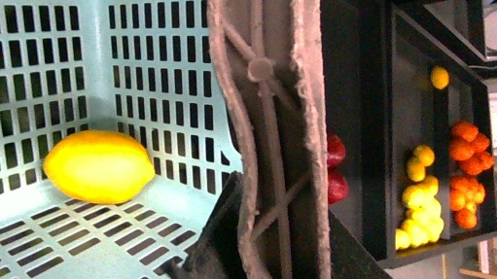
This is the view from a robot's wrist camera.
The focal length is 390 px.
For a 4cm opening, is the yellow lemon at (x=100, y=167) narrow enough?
No
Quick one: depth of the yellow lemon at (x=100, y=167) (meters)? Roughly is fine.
About 0.31m from the camera.
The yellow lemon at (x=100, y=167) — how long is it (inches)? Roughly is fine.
I'd put the yellow lemon at (x=100, y=167) at 4in.
